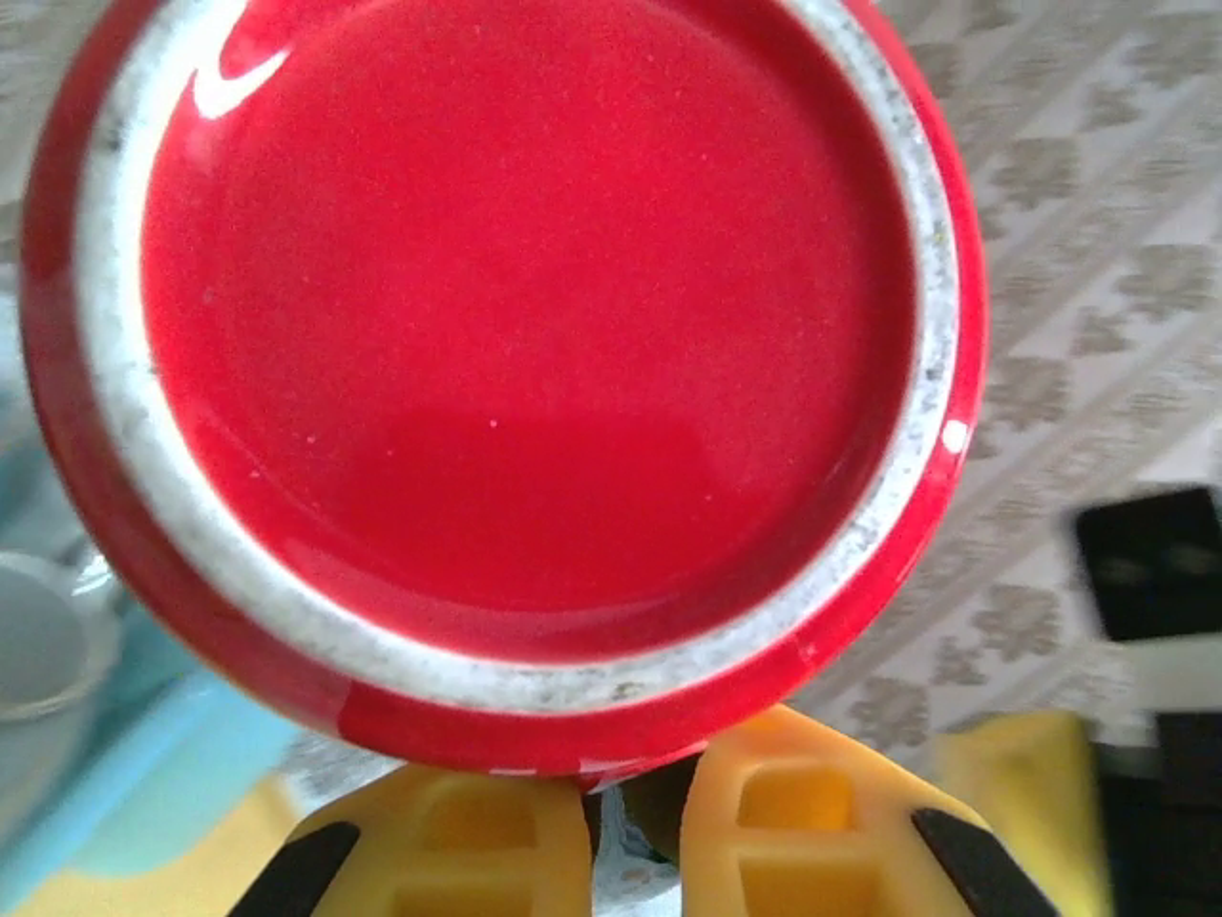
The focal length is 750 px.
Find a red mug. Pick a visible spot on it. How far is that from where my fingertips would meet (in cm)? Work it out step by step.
Where the fingertips would meet: at (631, 732), depth ~ 9.4 cm
Red mug: at (506, 362), depth ~ 6.5 cm
Forward = object depth - fingertip depth = 6.5 - 9.4 = -2.9 cm
Right of the fingertips ~ -1.1 cm
Down from the fingertips ~ -4.3 cm
Total distance = sqrt(forward**2 + right**2 + down**2) = sqrt((-2.9)**2 + (-1.1)**2 + (-4.3)**2) = 5.3 cm
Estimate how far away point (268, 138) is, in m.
0.063
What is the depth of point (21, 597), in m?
0.201
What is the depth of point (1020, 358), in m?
0.619
